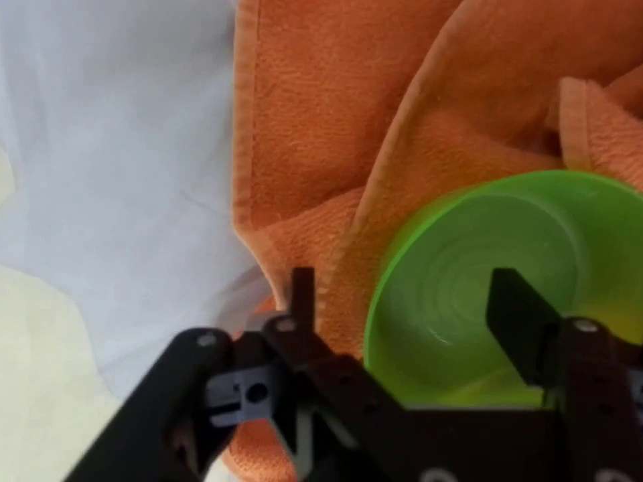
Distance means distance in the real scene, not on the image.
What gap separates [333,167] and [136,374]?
0.112 meters

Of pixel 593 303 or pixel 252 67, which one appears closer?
pixel 252 67

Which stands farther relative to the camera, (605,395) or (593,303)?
(593,303)

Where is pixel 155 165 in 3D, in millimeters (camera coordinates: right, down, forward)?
(-59, -27, 173)

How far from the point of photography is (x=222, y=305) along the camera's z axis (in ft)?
0.637

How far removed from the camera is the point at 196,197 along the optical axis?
180mm

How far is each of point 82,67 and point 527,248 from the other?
0.182 m

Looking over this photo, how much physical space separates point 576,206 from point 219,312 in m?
0.145

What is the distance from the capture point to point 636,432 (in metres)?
0.080

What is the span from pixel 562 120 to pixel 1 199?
0.617 ft

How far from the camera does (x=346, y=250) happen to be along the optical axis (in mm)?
179

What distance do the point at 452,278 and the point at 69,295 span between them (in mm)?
152

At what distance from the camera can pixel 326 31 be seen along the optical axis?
0.173 metres

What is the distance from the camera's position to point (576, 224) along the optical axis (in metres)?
0.202

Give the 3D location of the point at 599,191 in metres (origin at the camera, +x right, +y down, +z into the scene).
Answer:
(0.094, -0.017, 0.169)

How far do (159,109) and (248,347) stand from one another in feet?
0.310

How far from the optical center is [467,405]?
222mm

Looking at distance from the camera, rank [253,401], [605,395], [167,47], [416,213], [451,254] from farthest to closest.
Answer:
[451,254], [416,213], [167,47], [253,401], [605,395]

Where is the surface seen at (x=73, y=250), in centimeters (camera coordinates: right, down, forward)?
(-8.9, 0.3, 17.3)

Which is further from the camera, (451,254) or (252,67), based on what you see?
(451,254)

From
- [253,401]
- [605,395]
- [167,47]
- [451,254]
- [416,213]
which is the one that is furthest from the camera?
[451,254]

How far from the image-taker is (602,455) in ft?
0.242

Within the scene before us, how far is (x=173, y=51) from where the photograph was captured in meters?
0.166
